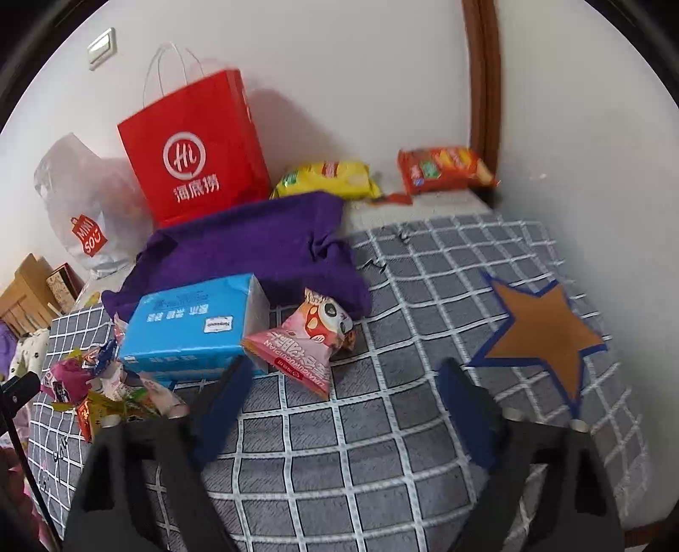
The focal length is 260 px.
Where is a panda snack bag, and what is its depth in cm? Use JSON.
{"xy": [300, 347], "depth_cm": 19.3}
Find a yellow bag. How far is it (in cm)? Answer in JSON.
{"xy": [345, 179], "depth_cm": 42.8}
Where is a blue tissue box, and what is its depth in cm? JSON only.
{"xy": [185, 334], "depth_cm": 19.4}
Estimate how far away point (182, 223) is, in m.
0.405
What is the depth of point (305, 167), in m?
0.455
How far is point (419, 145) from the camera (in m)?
0.493
